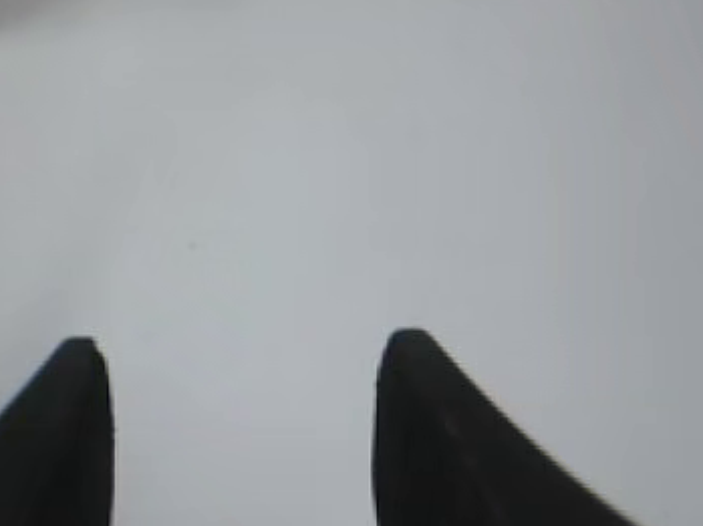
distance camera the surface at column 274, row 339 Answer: 16.9 inches
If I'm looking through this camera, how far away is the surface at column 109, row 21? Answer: 21.5 inches
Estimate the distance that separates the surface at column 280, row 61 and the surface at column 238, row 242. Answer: 4.9 inches
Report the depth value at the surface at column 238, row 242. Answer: 18.0 inches
